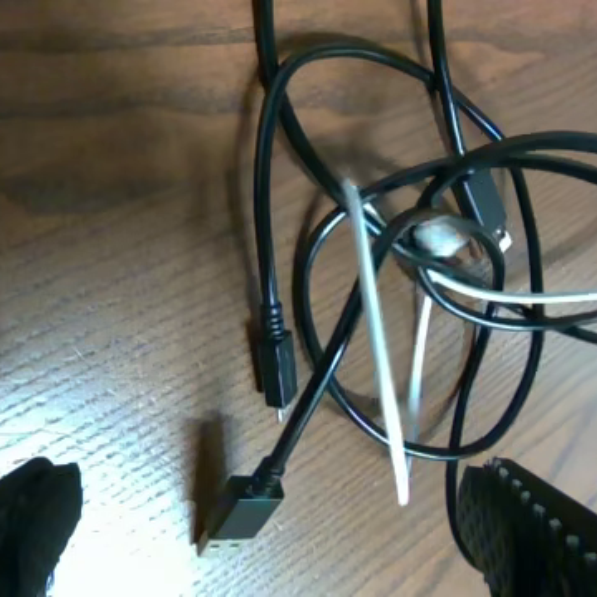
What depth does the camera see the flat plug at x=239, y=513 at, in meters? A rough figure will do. 0.15 meters
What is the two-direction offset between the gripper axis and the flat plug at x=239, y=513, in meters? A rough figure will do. 0.01 meters left; 0.05 meters down
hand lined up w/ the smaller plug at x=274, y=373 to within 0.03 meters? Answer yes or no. yes
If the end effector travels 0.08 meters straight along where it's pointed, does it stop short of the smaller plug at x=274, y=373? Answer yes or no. no
